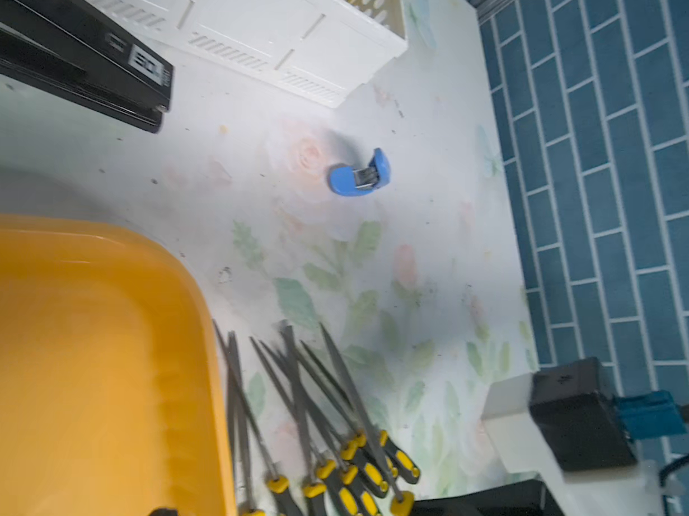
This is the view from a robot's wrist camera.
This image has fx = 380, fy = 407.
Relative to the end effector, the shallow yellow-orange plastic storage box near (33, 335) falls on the left.
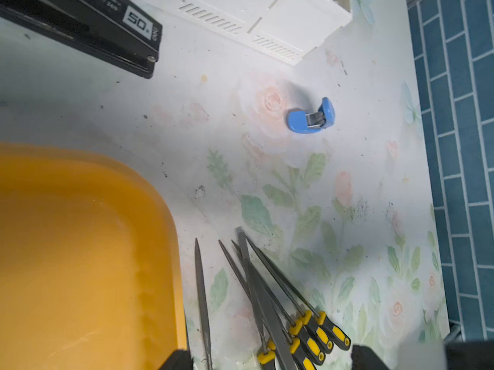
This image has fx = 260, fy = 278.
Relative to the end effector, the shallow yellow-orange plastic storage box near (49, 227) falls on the left.
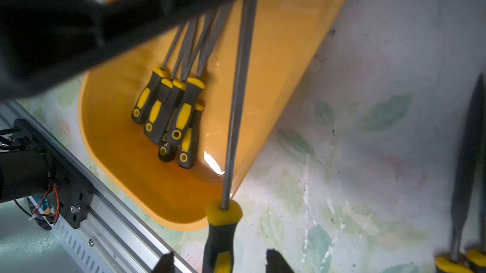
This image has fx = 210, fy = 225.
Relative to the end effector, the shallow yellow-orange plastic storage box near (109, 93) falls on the left.
